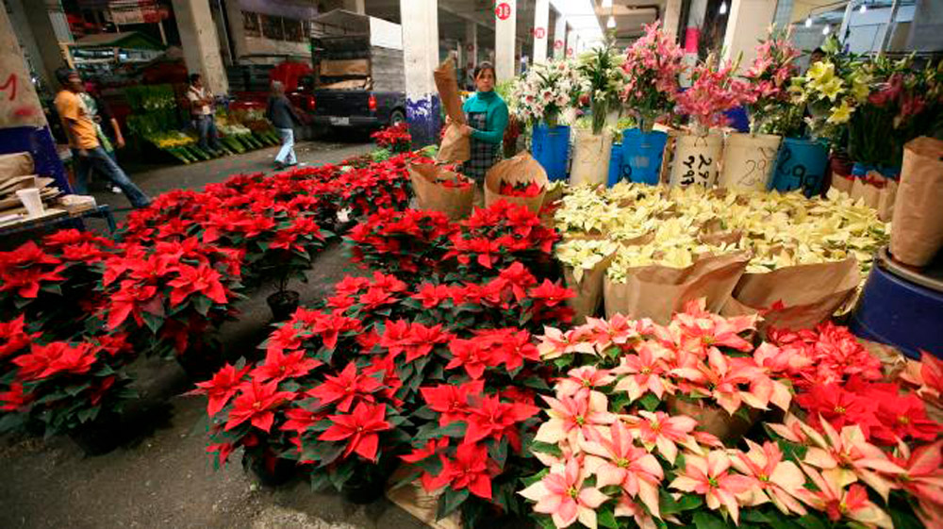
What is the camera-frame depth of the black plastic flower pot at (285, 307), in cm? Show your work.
Opposite edges: (266, 300), (300, 300)
Actual size parallel to the image plane ≈ 28.2 cm
Size in pixels = 300 - 266 = 34 px
Focal length ≈ 420 px
Distance from the camera = focal length · actual size / size in pixels = 420 · 28.2 / 34 = 348.4 cm
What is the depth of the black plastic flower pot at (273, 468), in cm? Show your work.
Opposite edges: (243, 461), (295, 476)
Actual size parallel to the image plane ≈ 26.2 cm
Size in pixels = √((295 - 243)² + (476 - 461)²) = 54 px
Distance from the camera = focal length · actual size / size in pixels = 420 · 26.2 / 54 = 203.8 cm
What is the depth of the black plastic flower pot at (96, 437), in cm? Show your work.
Opposite edges: (71, 439), (120, 416)
Actual size parallel to the image plane ≈ 29.2 cm
Size in pixels = √((120 - 71)² + (439 - 416)²) = 54 px
Distance from the camera = focal length · actual size / size in pixels = 420 · 29.2 / 54 = 227.1 cm
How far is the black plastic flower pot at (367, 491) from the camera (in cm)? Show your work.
Opposite edges: (341, 493), (385, 490)
Actual size parallel to the image plane ≈ 19.8 cm
Size in pixels = √((385 - 341)² + (493 - 490)²) = 44 px
Distance from the camera = focal length · actual size / size in pixels = 420 · 19.8 / 44 = 189.0 cm
